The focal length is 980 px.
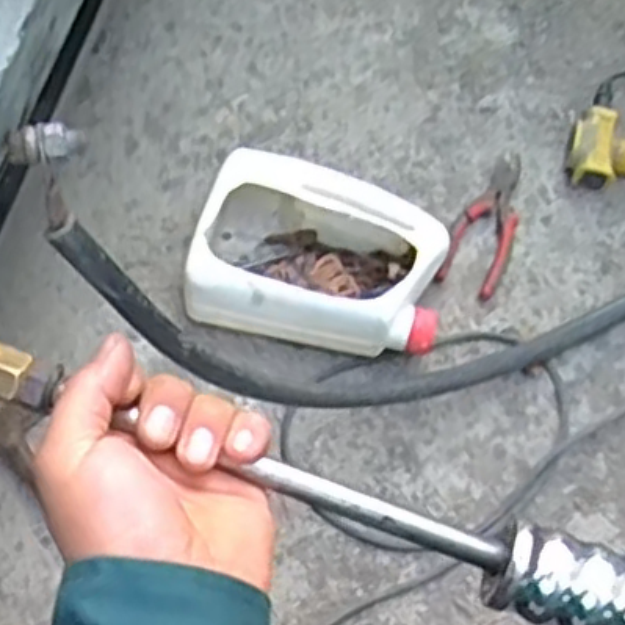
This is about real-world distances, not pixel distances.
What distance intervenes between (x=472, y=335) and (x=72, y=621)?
2.147ft

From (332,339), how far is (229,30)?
17.24 inches

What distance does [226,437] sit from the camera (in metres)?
0.407

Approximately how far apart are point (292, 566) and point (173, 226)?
369 mm

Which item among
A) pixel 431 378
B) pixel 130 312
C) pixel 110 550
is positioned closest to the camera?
pixel 110 550

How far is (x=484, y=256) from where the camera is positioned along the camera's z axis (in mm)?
980

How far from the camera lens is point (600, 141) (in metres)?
1.011

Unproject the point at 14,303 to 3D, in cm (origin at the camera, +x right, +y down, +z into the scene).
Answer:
(-28.9, -0.9, 94.4)

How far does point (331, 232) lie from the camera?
3.116 feet

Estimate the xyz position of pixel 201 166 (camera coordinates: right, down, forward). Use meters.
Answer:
(-0.117, -0.153, 1.036)

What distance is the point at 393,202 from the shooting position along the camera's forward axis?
0.937 metres

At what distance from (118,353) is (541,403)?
59.3 centimetres

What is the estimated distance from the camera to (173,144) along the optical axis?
1.039 metres

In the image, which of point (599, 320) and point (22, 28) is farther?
point (599, 320)

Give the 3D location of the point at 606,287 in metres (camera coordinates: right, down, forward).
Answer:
(0.290, -0.024, 0.969)

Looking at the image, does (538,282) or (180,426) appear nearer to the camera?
(180,426)

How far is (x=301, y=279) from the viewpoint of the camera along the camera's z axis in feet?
3.069

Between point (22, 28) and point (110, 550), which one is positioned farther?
point (22, 28)

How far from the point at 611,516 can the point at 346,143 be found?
46.6 cm

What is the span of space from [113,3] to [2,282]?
374 millimetres

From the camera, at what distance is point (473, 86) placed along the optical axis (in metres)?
1.094

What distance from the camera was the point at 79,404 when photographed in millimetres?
371

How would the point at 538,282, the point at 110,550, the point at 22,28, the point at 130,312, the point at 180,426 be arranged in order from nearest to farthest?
the point at 110,550 < the point at 180,426 < the point at 22,28 < the point at 130,312 < the point at 538,282
